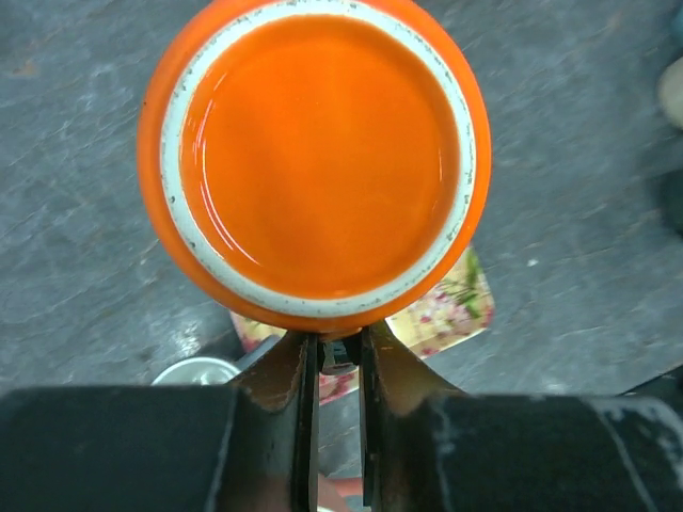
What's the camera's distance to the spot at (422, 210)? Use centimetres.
Roughly 9.9 cm from the viewpoint.
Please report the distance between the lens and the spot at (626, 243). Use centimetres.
42.5 cm from the camera.
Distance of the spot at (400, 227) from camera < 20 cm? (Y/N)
Y
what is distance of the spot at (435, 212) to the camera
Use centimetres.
It's roughly 9.9 cm from the lens.
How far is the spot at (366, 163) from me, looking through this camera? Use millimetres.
Depth: 97 mm.
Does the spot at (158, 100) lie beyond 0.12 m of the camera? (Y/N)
N
